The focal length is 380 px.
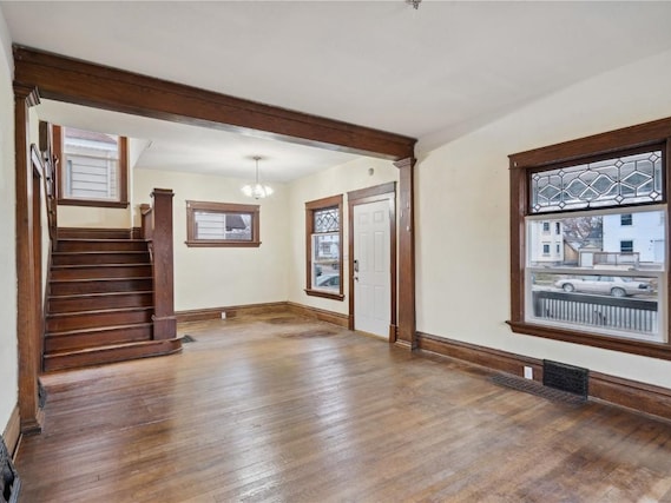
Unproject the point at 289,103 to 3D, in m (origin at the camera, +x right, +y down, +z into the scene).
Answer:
(-0.44, -1.40, 3.59)

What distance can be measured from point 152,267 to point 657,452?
209 inches

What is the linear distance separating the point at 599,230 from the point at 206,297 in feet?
19.2

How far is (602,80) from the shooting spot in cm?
312

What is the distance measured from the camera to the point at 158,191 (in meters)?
4.63

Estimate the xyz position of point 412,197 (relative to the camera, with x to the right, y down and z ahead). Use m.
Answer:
(0.97, -0.69, 4.84)

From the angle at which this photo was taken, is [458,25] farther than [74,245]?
No

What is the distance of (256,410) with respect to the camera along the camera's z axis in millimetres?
2966

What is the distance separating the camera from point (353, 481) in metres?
2.07

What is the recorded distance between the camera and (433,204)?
15.0 feet

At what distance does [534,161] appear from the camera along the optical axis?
3537 millimetres

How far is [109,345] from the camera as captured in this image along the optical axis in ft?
14.2

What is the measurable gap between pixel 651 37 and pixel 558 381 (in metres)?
2.70

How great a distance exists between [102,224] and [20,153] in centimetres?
485

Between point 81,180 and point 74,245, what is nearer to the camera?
point 74,245

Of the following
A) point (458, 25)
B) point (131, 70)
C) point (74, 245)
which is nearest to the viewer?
point (458, 25)

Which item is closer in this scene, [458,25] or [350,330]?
[458,25]

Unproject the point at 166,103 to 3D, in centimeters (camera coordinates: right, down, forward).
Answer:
(-140, -123, 312)

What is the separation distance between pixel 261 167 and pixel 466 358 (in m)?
4.26

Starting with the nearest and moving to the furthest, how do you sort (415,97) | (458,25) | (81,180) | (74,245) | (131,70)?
(458,25), (131,70), (415,97), (74,245), (81,180)

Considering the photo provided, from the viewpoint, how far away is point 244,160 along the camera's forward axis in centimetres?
578

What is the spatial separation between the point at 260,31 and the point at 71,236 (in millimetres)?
5926

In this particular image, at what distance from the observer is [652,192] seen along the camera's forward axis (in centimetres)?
292
